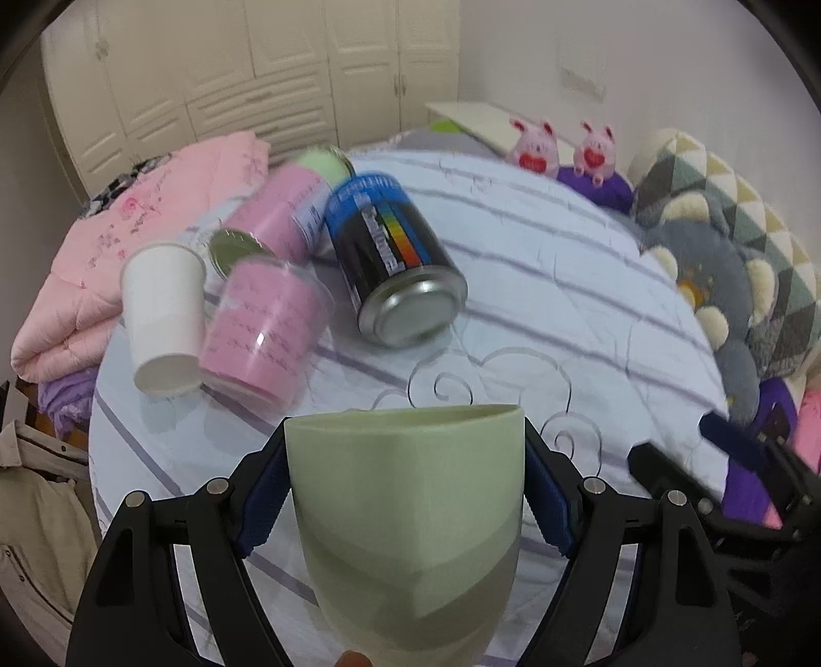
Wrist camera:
[request] Judging by the image, how wide do you think the CoolTowel can at 406,288 is (centimeters)?
[reply] Best guess: 5.7 cm.
[request] Give the depth of the white paper cup at 163,276 relative to the camera. Report lengths in centimeters.
[reply] About 15.6 cm.
[request] Depth to the CoolTowel can at 406,288, please. Report lengths in centimeters.
[reply] Its depth is about 15.1 cm.
[request] How far from the pink can at 272,316 is the white paper cup at 163,276 (centimeters)?
[reply] Roughly 9.2 cm in a straight line.
